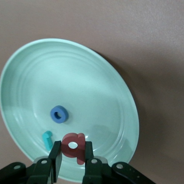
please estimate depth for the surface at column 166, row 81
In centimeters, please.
15.8 cm
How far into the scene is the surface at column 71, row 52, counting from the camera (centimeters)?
16.9 cm
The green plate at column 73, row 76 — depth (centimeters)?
18.6 cm
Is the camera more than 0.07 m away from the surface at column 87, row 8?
yes
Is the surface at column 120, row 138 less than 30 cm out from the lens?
yes
